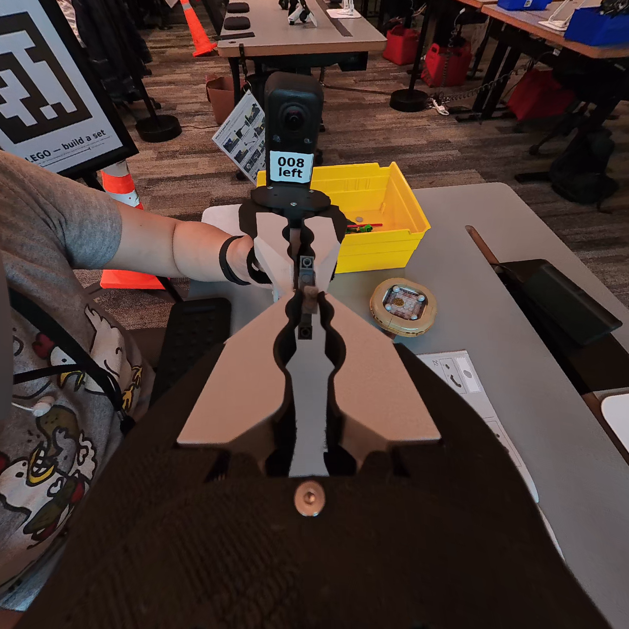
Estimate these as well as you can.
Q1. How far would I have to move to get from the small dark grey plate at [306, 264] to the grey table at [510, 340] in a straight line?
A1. about 42.2 cm

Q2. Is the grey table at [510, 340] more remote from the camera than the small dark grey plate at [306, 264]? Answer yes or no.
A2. yes

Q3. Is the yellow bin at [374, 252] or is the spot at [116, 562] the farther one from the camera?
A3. the yellow bin at [374, 252]

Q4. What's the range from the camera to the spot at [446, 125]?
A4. about 246.0 cm

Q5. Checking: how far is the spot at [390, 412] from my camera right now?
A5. about 7.1 cm

